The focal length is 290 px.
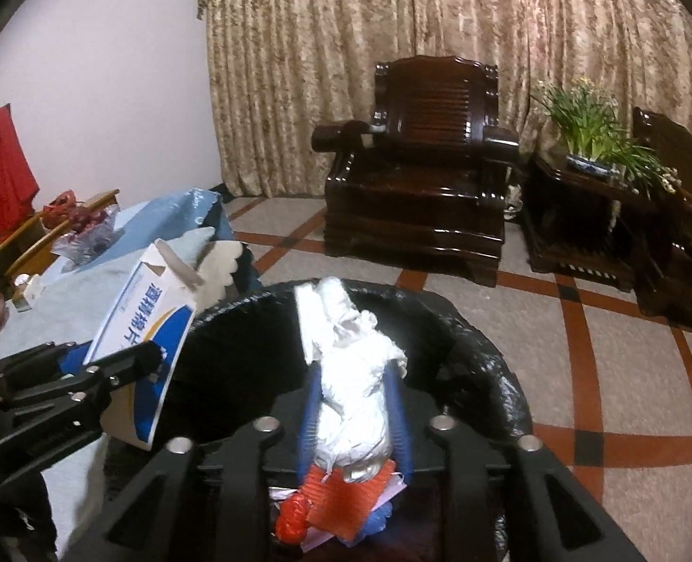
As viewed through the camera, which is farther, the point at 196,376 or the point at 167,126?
the point at 167,126

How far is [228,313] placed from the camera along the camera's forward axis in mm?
293

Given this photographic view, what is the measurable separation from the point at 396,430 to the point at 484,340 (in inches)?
7.12

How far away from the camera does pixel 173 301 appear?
0.549ft

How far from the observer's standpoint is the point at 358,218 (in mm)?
1245

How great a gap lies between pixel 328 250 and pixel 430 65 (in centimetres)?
121.1

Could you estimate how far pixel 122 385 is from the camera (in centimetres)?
10.5

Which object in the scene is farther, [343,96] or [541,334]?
[343,96]

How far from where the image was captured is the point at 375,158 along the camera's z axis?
1413 mm

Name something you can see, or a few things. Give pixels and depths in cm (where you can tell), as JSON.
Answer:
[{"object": "curtain", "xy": [401, 27]}, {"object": "dark wooden armchair", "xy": [424, 184], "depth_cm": 114.8}]

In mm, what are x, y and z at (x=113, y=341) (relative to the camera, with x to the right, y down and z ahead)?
(-130, 32, 122)

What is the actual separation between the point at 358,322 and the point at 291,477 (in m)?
0.07

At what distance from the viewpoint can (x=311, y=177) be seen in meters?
2.17

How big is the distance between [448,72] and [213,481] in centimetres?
179.9

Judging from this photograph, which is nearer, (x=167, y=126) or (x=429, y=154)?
(x=429, y=154)

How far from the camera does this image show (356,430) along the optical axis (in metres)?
0.09

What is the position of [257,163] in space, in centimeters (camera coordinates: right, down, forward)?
(-75.0, -99.2, 225.2)

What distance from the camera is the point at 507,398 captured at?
0.18 metres
